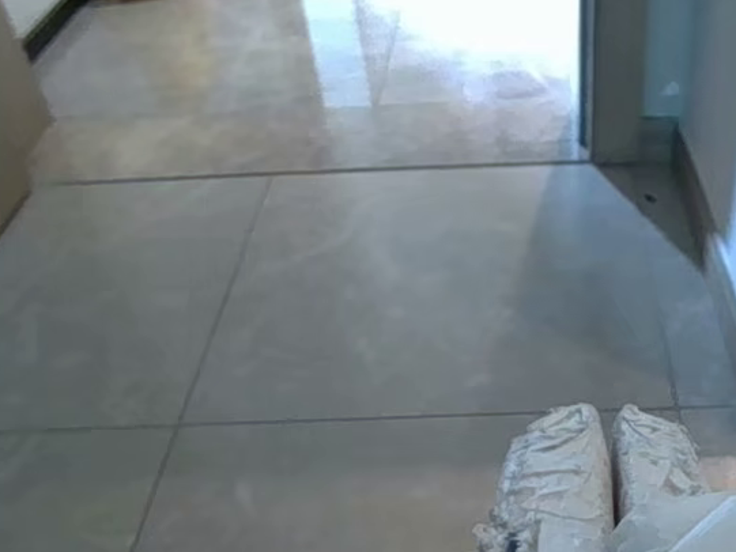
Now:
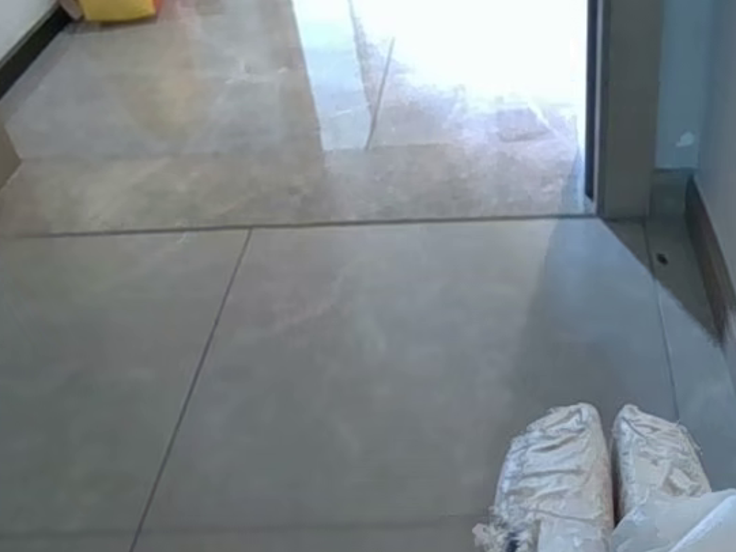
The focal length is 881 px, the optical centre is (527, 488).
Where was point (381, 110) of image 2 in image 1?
[389, 73]
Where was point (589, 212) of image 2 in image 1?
[583, 159]
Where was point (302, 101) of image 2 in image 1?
[312, 65]
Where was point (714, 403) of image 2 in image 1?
[695, 320]
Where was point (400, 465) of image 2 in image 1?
[412, 370]
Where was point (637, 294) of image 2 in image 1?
[626, 228]
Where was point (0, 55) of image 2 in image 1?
[33, 23]
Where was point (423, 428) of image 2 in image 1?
[432, 340]
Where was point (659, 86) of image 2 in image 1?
[645, 37]
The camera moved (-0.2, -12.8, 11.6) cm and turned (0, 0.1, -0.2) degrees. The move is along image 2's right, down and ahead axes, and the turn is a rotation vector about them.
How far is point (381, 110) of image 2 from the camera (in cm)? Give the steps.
Match in image 1: (389, 73)
Lens distortion: small
Corrected for the turn = (389, 73) rotated by (0, -0.1, 0.2) degrees = (389, 72)
Shift in y = 72 - 110 = -38 px
Pixels from centre = 72 - 488 = -416 px
Depth = (focal length * move down - pixels from centre * move ahead) / shift = (881 * (-12.8) - (-416) * 11.6) / (-38) = (-11276.8 - (-4825.6)) / (-38) = -6451.2 / (-38) = 169.8 cm
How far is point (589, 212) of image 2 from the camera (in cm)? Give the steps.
Match in image 1: (583, 159)
Lens distortion: small
Corrected for the turn = (583, 159) rotated by (0, -0.1, 0.2) degrees = (583, 159)
Shift in y = 159 - 212 = -53 px
Pixels from centre = 159 - 488 = -329 px
Depth = (focal length * move down - pixels from centre * move ahead) / shift = (881 * (-12.8) - (-329) * 11.6) / (-53) = (-11276.8 - (-3816.4)) / (-53) = -7460.4 / (-53) = 140.8 cm
